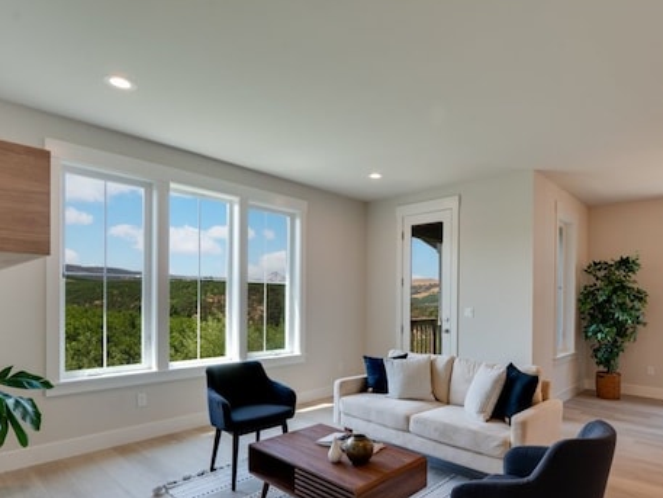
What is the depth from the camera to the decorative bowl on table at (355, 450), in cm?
239.8
